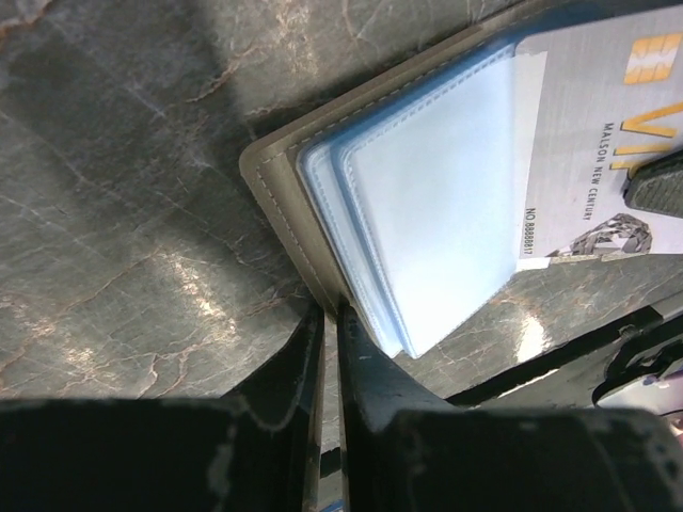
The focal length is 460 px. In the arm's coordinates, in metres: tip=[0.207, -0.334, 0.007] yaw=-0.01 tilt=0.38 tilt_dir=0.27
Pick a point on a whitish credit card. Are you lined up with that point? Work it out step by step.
Whitish credit card: pixel (660, 79)
Spot straight below the gripper: (327, 310)
Offset right in the picture ≈ 0.069 m
Offset up in the picture ≈ 0.076 m
Picture right, in the arm's axes = (cos(yaw), sin(yaw)) = (cos(-0.01), sin(-0.01)) = (1.000, -0.010)
Picture up, in the arm's axes = (-sin(yaw), cos(yaw)) = (0.010, 1.000)
Move = offset right × picture right + offset up × picture up = 0.069 × (1.000, -0.010) + 0.076 × (0.010, 1.000) = (0.070, 0.075) m
Goal = tip + move = (0.207, -0.334) + (0.070, 0.075) = (0.277, -0.259) m
Length of the move = √(0.070² + 0.075²) = 0.103 m
Lined up (within 0.02 m)? 0.103 ≥ 0.02, so no
